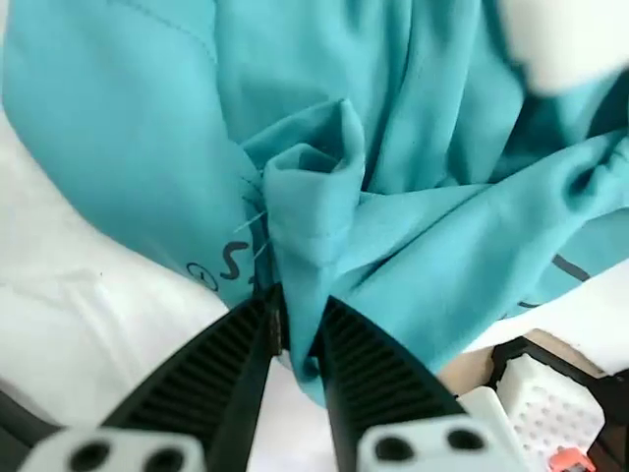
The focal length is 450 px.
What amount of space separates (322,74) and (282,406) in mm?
156

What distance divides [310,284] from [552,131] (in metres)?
0.10

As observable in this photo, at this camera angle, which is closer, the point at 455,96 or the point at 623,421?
the point at 455,96

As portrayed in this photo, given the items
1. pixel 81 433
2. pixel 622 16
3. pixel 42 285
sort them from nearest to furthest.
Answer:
1. pixel 81 433
2. pixel 622 16
3. pixel 42 285

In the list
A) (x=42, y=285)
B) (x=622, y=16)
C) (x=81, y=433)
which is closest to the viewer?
(x=81, y=433)

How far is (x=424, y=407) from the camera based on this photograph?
8.4 centimetres

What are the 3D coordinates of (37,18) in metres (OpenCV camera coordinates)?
(-0.071, -0.057, 0.120)

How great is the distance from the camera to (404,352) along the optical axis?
10.0cm

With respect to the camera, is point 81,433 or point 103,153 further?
point 103,153

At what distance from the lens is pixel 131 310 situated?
0.18 meters

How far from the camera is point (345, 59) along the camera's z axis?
135 millimetres

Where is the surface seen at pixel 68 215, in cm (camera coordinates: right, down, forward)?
(-8.3, -0.5, 15.8)

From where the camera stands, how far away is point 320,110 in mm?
136

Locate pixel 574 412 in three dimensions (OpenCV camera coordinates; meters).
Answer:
(0.126, 0.085, 0.208)

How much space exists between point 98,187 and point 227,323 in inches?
2.53

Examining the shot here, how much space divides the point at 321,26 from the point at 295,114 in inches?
1.02

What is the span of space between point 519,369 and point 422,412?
0.484 ft

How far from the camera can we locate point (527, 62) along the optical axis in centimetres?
13.8

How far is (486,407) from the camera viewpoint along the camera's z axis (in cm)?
20.5

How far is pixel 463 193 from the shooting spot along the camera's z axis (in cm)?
15.2

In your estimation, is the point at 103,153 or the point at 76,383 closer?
the point at 103,153

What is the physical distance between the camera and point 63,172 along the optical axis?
0.455 feet
